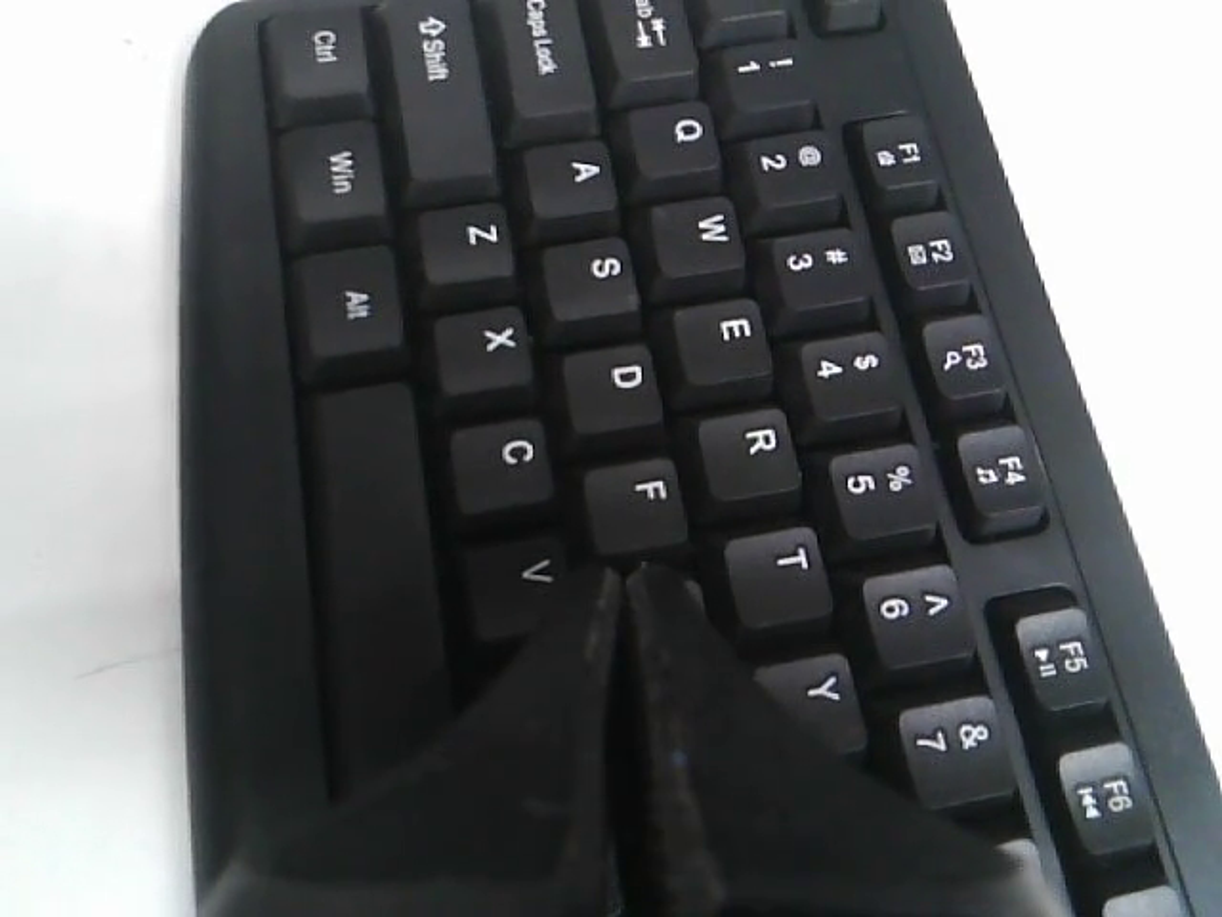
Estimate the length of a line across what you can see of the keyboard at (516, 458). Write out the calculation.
True size ~ 14.7 cm
Edges: (182, 458), (1102, 458)
Size in pixels = 1102 - 182 = 920 px
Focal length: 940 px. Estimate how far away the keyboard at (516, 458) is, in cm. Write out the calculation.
Depth = focal length * true size / size in pixels = 940 * 14.7 / 920 = 15.0 cm
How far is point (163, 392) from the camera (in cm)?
16.6
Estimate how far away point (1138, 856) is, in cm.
13.2
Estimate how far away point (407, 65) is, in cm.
16.5
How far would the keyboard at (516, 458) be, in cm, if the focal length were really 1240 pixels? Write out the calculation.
Depth = focal length * true size / size in pixels = 1240 * 14.7 / 920 = 19.8 cm
